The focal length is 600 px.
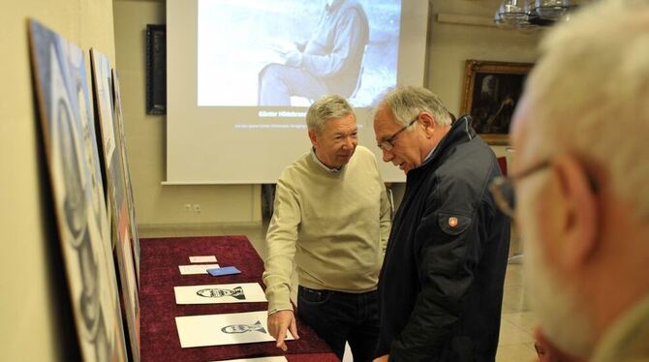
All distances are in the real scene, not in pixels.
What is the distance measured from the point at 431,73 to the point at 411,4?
950 mm

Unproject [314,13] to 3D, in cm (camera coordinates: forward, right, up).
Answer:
(680, -12, 191)

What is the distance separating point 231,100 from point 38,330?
19.7 ft

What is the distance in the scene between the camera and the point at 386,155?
6.68 ft

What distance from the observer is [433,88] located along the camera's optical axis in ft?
25.4

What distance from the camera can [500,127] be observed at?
812 centimetres

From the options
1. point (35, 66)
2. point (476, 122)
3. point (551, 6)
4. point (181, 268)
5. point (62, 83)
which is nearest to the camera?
point (35, 66)

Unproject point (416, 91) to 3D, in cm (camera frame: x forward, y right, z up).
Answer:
(191, 29, 29)

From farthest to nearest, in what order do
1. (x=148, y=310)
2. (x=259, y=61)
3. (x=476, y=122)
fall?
(x=476, y=122), (x=259, y=61), (x=148, y=310)

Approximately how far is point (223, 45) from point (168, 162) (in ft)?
4.66

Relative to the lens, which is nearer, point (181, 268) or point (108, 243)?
point (108, 243)

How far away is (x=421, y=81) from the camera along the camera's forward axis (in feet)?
24.3

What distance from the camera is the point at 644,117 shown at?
1.66 feet

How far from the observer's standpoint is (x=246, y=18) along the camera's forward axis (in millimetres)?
6559

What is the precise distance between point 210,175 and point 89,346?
6.00 m

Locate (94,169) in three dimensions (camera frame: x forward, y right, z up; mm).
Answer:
(1185, -455, 22)

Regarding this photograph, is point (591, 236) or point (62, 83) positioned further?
point (62, 83)

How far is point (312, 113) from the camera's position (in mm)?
2363

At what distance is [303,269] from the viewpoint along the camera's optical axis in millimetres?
2434

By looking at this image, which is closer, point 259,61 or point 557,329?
point 557,329

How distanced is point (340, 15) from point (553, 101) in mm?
6607

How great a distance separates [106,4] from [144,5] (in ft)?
13.7

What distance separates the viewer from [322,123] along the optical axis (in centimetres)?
231
